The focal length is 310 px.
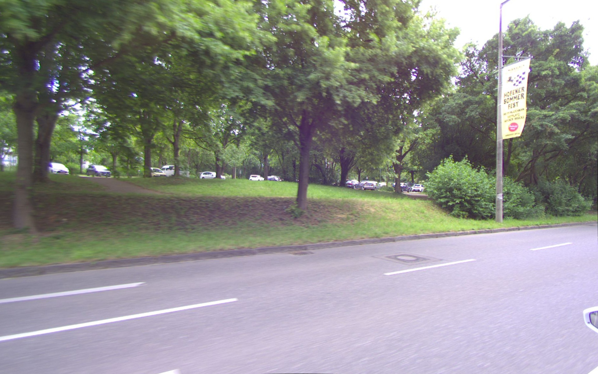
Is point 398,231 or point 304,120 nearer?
point 398,231

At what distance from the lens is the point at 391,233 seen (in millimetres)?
10600

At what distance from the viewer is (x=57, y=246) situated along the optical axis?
6801 millimetres

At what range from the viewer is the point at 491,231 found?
12.8 m

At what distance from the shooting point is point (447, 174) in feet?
58.8

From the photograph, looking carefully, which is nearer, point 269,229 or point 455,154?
point 269,229

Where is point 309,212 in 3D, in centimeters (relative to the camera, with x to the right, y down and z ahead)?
(35, 93, 1271)

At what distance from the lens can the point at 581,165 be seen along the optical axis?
1152 inches

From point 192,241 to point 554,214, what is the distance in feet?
77.9

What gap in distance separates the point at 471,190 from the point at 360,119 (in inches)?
367

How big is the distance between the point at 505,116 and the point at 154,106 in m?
16.4

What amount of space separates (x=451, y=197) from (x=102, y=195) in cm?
1721

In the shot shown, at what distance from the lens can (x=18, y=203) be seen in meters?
7.68

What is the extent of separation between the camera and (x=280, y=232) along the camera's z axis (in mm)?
9647

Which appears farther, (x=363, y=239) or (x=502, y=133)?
(x=502, y=133)

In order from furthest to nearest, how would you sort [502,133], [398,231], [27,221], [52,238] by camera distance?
[502,133], [398,231], [27,221], [52,238]

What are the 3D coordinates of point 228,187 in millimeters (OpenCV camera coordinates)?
(-4758, -136, 20106)

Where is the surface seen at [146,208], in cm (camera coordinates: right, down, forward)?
(-536, 66, 1064)

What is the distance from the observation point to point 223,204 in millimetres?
12256

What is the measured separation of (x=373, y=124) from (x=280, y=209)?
18.3ft

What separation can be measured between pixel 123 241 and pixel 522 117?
2049 cm

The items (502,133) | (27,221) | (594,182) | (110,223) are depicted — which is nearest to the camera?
(27,221)

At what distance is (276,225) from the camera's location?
11.0m
